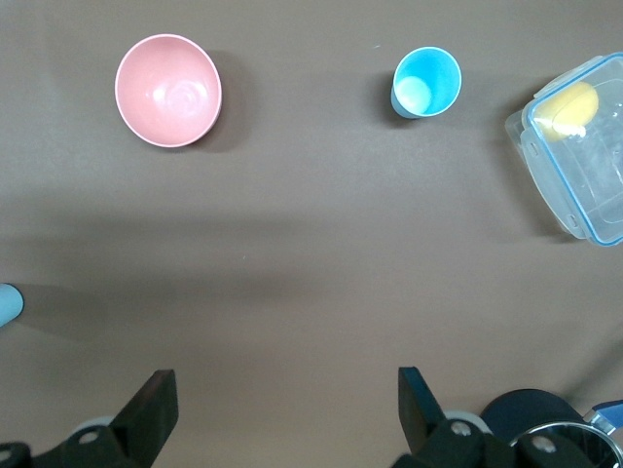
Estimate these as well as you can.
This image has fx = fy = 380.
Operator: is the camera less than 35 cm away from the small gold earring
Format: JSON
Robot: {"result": null}
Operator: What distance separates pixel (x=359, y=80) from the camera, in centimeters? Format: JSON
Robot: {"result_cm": 50.4}
